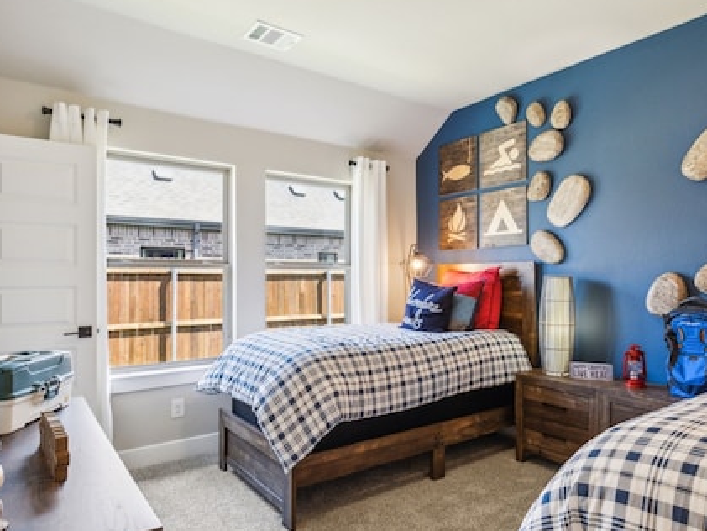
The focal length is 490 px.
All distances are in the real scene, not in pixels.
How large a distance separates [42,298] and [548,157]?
332cm

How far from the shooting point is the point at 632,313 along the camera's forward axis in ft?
9.69

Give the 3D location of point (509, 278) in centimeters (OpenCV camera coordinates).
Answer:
(119, 10, 362)

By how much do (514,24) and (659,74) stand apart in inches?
37.3

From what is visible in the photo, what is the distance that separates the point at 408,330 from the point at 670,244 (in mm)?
1704

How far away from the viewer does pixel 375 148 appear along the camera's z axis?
439 cm

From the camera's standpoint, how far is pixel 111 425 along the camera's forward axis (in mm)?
3113

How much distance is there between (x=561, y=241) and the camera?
3370mm

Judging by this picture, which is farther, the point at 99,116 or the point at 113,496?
the point at 99,116

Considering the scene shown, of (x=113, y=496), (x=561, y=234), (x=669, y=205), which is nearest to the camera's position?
(x=113, y=496)

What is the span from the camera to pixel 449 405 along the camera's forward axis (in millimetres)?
2925

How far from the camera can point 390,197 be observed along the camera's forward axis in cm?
451

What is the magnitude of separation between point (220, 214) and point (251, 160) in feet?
1.52

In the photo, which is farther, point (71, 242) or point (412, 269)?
point (412, 269)

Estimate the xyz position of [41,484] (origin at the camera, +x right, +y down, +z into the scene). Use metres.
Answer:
(-0.70, 0.50, 1.15)

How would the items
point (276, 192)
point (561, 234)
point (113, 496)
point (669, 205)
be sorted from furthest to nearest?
point (276, 192)
point (561, 234)
point (669, 205)
point (113, 496)

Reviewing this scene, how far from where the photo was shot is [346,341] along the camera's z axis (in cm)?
276

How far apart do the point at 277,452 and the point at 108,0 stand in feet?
8.12

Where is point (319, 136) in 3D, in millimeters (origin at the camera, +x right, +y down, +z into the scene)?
(-254, -1040, 4050)

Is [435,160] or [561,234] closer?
[561,234]

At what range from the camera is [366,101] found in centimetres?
390

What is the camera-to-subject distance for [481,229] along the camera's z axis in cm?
399

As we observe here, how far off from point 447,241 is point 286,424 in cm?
252
